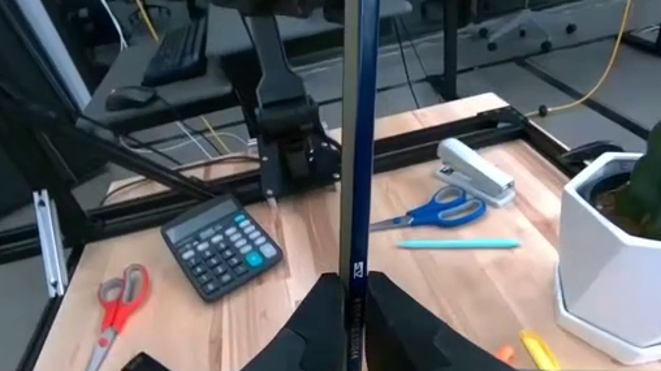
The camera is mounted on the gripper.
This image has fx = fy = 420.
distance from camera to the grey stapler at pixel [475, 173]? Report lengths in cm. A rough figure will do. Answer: 58 centimeters
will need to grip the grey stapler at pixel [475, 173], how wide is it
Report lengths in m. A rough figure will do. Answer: 0.05 meters
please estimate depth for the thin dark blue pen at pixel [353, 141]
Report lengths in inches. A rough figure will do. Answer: 3 inches
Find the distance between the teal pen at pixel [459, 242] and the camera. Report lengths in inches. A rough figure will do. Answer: 21 inches
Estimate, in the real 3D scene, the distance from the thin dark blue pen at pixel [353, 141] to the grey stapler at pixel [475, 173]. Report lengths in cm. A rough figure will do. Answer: 54 centimeters
